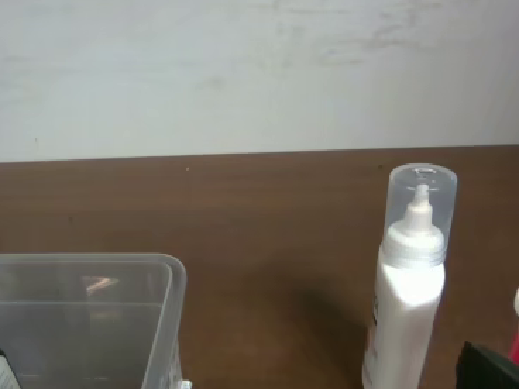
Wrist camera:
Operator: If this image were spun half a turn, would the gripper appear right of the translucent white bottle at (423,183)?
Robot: yes
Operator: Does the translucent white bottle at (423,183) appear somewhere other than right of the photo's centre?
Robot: no
